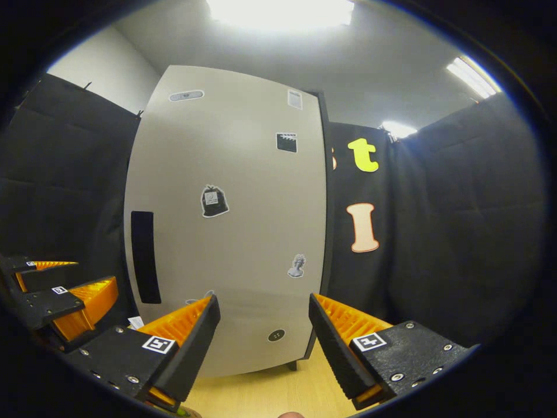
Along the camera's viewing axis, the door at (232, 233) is 267 millimetres out.
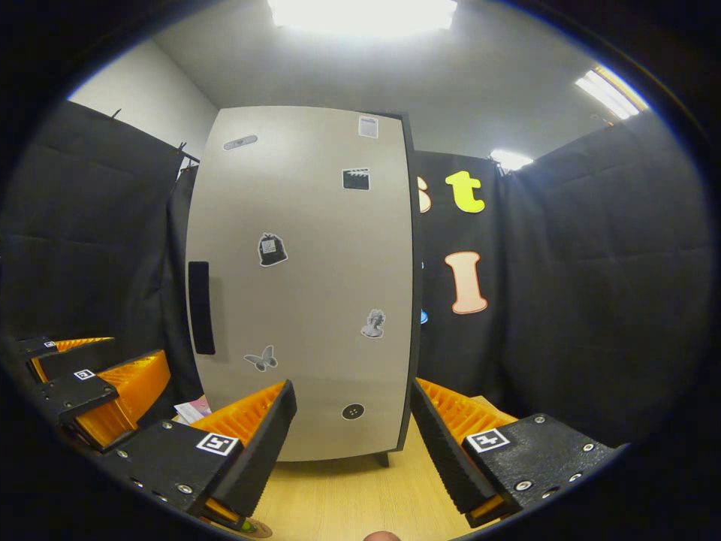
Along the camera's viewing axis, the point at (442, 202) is 1156 millimetres out.
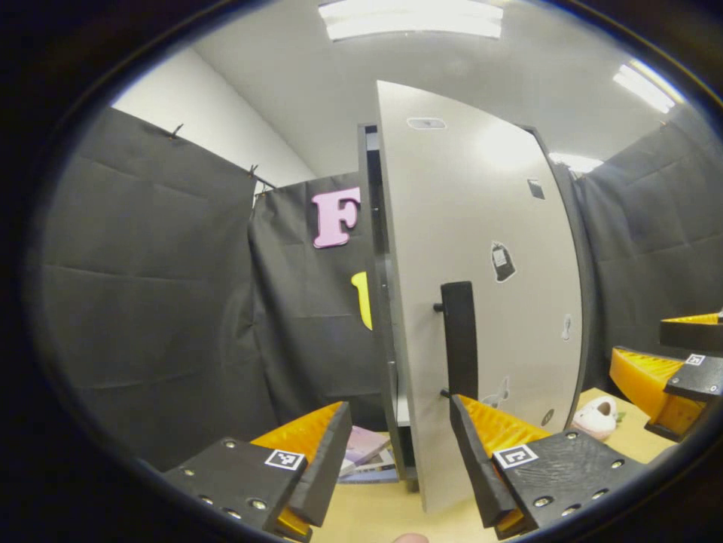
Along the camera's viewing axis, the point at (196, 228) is 896 millimetres out.
